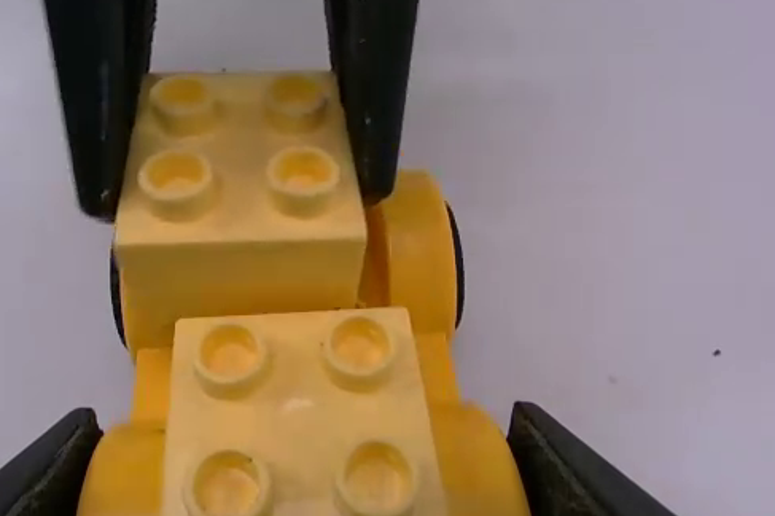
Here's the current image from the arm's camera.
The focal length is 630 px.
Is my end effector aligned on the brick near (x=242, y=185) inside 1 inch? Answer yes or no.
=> no
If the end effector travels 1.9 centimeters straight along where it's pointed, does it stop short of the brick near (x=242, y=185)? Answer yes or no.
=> no
